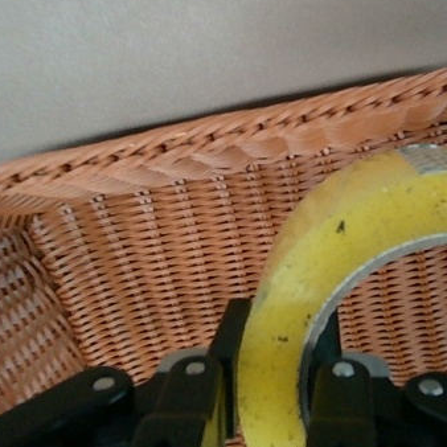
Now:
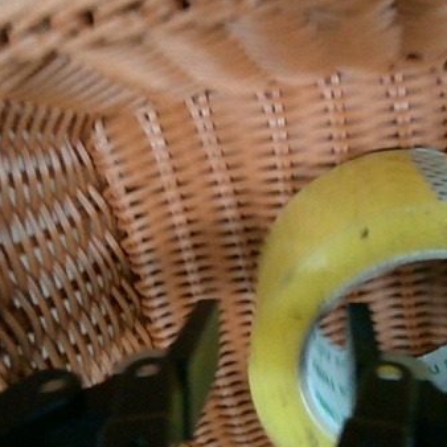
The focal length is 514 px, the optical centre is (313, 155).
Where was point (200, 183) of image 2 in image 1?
[103, 250]
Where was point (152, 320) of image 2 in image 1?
[82, 341]
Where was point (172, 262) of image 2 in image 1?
[91, 301]
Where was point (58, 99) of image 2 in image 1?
[7, 210]
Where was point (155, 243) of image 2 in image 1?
[79, 290]
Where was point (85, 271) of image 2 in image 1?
[32, 312]
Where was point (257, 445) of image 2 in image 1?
hidden
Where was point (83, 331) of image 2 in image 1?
[33, 350]
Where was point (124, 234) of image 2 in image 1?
[58, 286]
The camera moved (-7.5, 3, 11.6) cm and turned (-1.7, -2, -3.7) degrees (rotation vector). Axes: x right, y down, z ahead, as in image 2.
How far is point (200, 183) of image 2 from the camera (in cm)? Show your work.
In image 1: (103, 250)
Lens distortion: small
Corrected for the turn = (103, 250) rotated by (1.7, 2, 3.7) degrees = (119, 220)
Disparity in x = 119 - 200 = -81 px
Pixels from centre = 119 - 313 = -194 px
Depth = (focal length * move right - pixels from centre * move ahead) / disparity = (514 * (-7.5) - (-194) * 11.6) / (-81) = (-3855 - (-2250.4)) / (-81) = -1604.6 / (-81) = 19.8 cm
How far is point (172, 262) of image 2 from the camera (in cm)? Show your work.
In image 1: (91, 301)
Lens distortion: small
Corrected for the turn = (91, 301) rotated by (1.7, 2, 3.7) degrees = (105, 269)
Disparity in x = 105 - 172 = -67 px
Pixels from centre = 105 - 313 = -208 px
Depth = (focal length * move right - pixels from centre * move ahead) / disparity = (514 * (-7.5) - (-208) * 11.6) / (-67) = (-3855 - (-2412.8)) / (-67) = -1442.2 / (-67) = 21.5 cm
